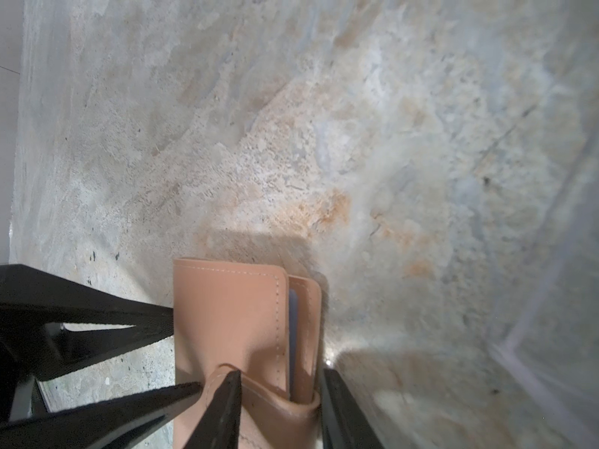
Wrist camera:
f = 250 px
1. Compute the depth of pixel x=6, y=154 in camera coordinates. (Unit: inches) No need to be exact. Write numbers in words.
sixteen inches
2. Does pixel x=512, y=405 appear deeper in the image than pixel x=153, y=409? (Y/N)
N
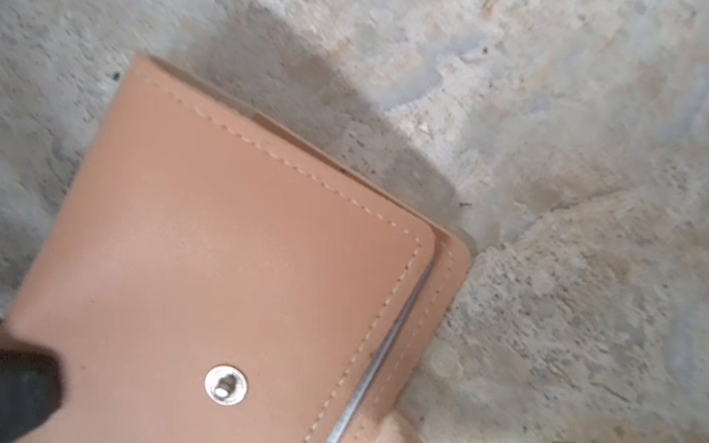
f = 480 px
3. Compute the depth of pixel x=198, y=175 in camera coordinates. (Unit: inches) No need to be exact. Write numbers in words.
four inches
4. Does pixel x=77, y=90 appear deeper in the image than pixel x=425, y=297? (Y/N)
Y
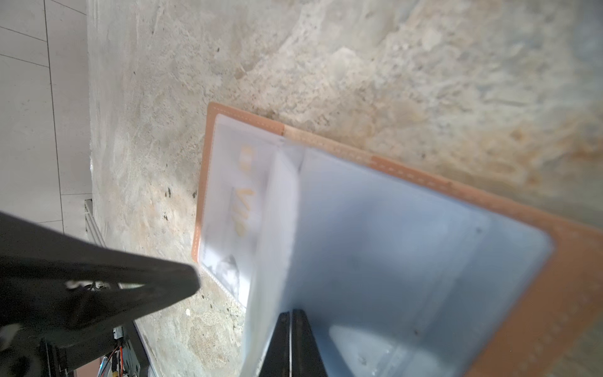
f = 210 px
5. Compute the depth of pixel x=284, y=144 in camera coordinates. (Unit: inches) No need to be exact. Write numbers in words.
four inches
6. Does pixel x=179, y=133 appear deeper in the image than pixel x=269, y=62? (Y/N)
Y
